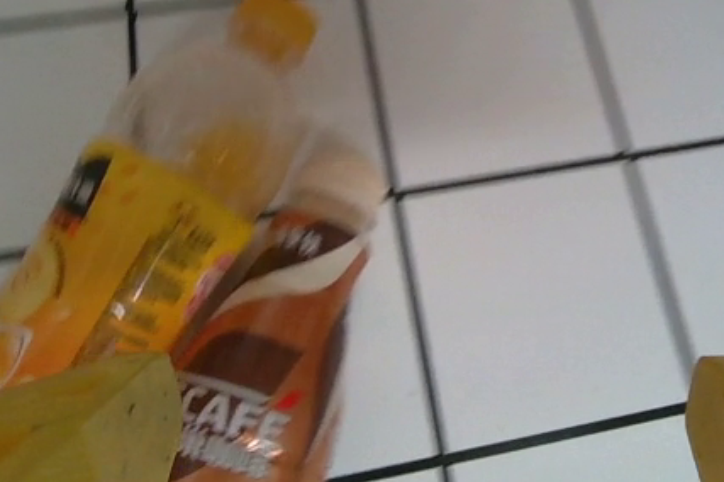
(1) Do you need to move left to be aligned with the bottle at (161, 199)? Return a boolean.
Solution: True
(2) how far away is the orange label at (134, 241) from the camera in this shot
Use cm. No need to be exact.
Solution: 20 centimeters
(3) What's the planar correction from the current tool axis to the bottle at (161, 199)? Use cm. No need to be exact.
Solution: Left 8 centimeters, down 3 centimeters
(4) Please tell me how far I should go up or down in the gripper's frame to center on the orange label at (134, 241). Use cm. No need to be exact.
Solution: Down 4 centimeters
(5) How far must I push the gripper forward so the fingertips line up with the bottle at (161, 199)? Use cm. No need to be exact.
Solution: 11 centimeters
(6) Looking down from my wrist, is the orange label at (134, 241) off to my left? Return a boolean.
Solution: True
